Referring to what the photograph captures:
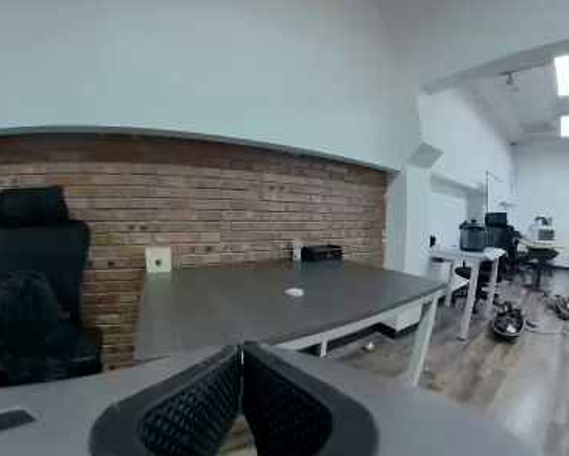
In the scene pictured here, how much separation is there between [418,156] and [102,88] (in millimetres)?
2237

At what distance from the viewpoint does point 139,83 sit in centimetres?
86.9

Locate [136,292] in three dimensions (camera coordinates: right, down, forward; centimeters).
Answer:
(-74.0, 33.6, 102.4)

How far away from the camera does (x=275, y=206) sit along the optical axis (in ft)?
4.71

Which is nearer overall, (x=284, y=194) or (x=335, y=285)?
(x=335, y=285)

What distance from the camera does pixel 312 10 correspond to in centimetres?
140.9

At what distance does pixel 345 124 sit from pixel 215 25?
1.02 metres

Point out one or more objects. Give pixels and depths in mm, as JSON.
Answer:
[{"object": "black office chair", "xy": [33, 242], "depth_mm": 616}]

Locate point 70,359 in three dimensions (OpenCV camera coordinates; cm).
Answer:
(-58.9, 38.6, 45.1)

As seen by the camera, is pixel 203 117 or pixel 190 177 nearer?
pixel 203 117

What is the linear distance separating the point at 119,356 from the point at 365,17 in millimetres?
3201

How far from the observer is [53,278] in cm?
64.1

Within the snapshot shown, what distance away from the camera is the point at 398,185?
194.0 centimetres

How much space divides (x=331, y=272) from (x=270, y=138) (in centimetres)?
77.9

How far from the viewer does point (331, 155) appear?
1512mm

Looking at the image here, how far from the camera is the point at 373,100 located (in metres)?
1.72

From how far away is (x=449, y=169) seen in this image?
237.0 centimetres
